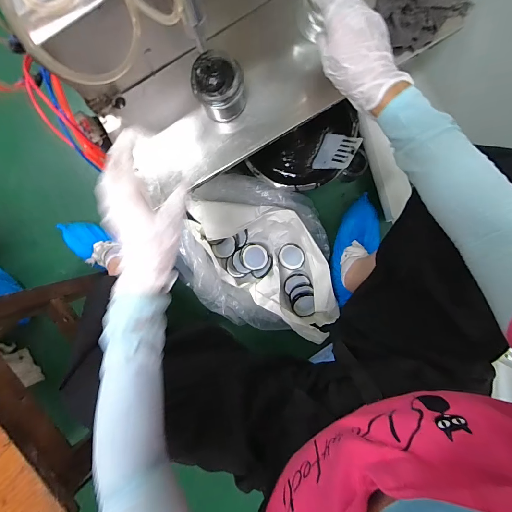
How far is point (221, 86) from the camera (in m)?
0.372
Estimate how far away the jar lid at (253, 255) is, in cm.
74.2
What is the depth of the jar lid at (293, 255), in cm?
74.6
